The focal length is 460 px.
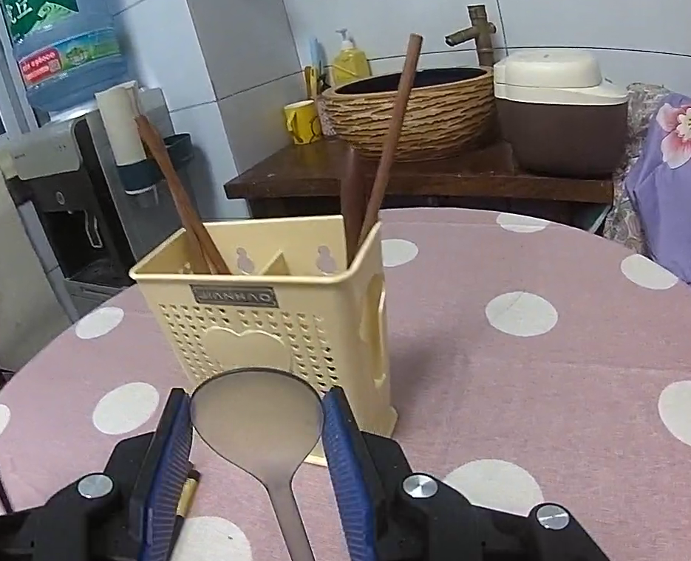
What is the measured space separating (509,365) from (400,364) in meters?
0.093

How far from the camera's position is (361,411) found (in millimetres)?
264

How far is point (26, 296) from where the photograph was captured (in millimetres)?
996

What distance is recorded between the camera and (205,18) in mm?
882

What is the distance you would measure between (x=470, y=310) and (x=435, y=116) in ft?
1.552

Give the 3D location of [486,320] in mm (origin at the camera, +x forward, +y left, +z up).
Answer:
(412, -133, -37)

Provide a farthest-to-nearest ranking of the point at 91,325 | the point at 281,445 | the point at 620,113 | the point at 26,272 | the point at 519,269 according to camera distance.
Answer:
the point at 26,272 > the point at 620,113 > the point at 91,325 > the point at 519,269 > the point at 281,445

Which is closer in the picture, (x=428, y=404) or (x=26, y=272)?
(x=428, y=404)

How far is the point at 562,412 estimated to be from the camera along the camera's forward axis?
0.985 ft

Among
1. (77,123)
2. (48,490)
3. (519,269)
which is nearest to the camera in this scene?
(48,490)

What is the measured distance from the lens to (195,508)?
0.909ft

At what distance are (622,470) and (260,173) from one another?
92.8cm

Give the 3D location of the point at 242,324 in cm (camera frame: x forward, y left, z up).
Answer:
(24.5, 5.6, -2.4)

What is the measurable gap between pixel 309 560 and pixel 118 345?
0.448 m

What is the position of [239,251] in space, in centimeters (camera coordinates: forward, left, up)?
(30.5, 7.2, 2.0)

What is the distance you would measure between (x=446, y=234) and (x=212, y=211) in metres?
0.745

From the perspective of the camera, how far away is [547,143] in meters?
0.651

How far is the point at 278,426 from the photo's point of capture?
12.8cm

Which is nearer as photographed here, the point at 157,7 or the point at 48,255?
the point at 157,7

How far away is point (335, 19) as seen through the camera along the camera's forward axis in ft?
3.675

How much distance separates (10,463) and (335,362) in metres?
0.338

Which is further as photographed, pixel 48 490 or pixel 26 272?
pixel 26 272

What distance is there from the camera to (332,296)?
8.41 inches
